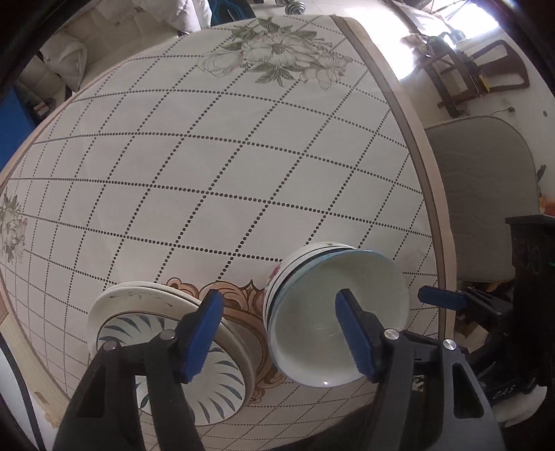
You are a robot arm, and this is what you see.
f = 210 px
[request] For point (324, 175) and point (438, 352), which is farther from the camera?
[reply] Point (324, 175) sits farther back.
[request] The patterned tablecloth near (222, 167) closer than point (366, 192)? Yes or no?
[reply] yes
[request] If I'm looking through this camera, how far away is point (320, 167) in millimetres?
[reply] The depth is 217 mm.
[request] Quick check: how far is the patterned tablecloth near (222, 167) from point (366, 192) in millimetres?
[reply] I'd say 162 mm.
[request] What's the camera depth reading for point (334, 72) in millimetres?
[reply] About 207 mm.
